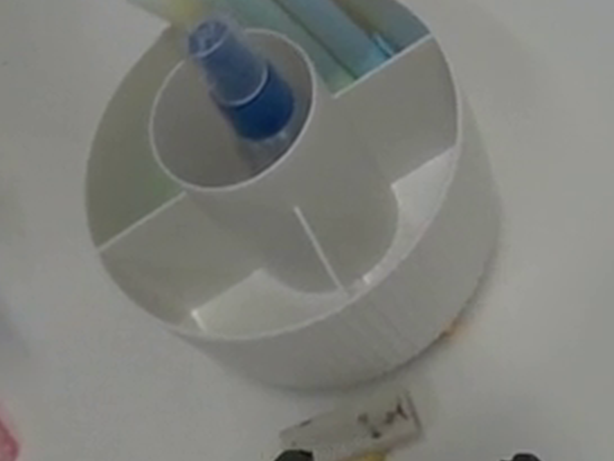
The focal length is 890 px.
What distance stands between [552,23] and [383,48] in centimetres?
11.0

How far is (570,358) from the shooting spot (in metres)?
0.345

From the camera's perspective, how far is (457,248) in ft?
1.064

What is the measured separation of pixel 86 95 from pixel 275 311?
0.194 m

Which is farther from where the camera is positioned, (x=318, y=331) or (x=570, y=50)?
(x=570, y=50)

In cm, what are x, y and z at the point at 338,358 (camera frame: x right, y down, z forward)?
(1.2, 4.8, 33.0)

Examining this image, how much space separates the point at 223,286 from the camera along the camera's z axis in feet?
1.235

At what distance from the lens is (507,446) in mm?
339

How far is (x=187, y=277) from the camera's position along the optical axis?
0.359m

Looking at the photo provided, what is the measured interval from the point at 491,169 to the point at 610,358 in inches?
4.03

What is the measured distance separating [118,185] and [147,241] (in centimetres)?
3.5

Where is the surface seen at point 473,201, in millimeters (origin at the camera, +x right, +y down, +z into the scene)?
(61, -11, 325)

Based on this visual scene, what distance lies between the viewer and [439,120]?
0.358 meters

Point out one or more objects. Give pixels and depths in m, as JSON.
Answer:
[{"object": "tub", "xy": [363, 306], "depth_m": 0.297}]

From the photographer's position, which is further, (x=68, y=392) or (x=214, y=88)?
(x=68, y=392)

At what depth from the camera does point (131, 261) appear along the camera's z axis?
1.126 feet

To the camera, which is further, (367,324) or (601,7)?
(601,7)

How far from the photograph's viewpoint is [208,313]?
38.1 cm
